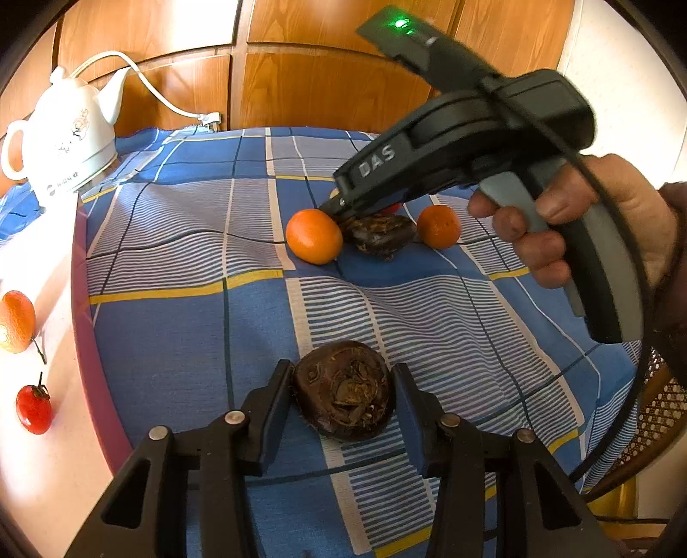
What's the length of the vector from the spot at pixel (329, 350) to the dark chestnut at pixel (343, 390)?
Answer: 1.9 centimetres
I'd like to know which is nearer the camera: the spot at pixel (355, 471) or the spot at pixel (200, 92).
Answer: the spot at pixel (355, 471)
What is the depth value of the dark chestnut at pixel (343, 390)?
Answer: 9.9 centimetres
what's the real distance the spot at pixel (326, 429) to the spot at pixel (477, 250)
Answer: 22.1 centimetres
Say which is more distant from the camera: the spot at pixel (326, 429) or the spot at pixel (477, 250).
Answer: the spot at pixel (477, 250)
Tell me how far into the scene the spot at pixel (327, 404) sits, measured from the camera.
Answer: 9.7 centimetres
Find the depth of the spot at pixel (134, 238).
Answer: 15.4 centimetres
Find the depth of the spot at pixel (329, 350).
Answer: 10.9 centimetres
